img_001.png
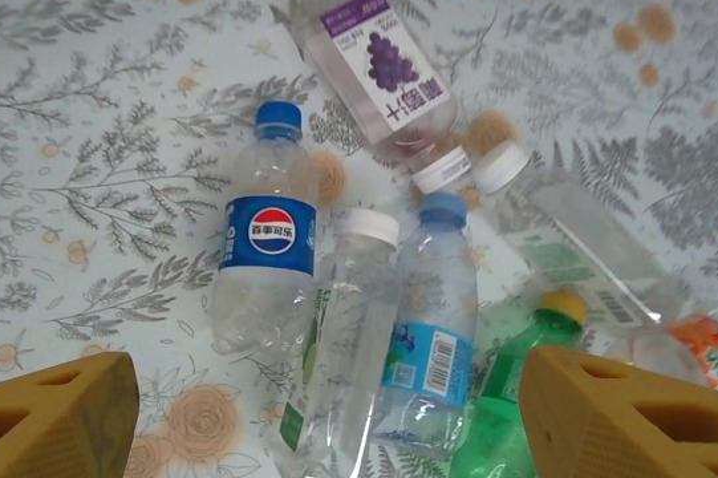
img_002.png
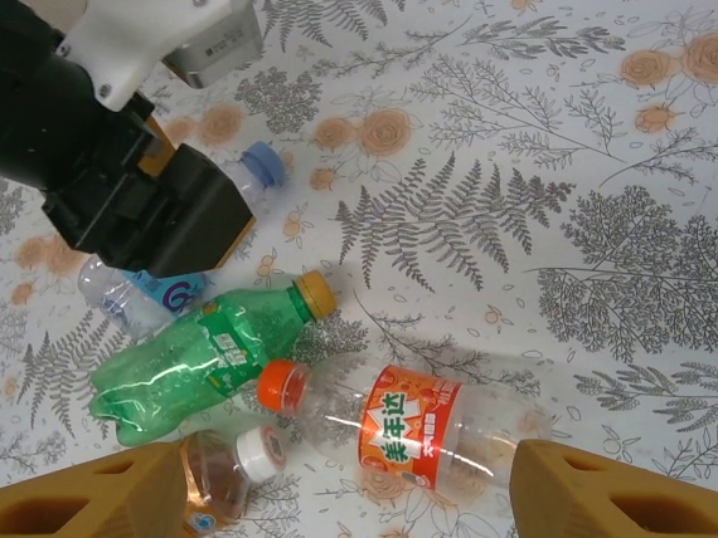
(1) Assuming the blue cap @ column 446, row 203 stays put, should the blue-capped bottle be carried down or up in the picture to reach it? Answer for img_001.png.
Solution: up
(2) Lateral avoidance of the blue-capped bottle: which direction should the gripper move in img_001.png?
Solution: left
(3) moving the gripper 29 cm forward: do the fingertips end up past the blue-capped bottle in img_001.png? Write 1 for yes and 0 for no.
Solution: 1
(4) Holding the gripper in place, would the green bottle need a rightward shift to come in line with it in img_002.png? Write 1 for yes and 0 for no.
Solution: 1
